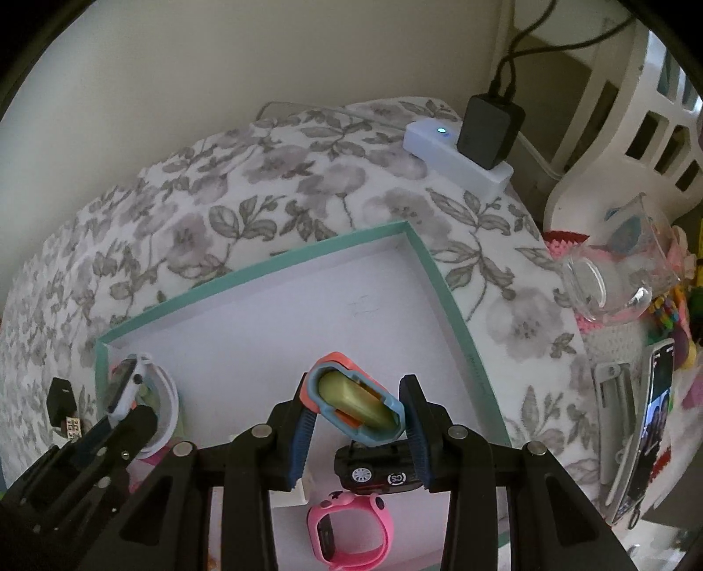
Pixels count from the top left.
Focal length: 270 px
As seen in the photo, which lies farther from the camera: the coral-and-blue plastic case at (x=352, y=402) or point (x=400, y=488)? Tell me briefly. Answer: Point (x=400, y=488).
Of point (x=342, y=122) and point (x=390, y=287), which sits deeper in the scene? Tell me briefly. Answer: I'd go with point (x=342, y=122).
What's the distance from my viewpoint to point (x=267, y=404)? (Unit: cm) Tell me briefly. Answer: That's 16.8 centimetres.
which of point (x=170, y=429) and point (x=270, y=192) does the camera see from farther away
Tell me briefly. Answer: The more distant is point (x=270, y=192).
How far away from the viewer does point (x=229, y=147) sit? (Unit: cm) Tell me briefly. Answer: Close to 28.4 centimetres.
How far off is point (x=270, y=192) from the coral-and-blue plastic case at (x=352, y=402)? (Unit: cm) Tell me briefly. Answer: Looks like 23.0 centimetres.
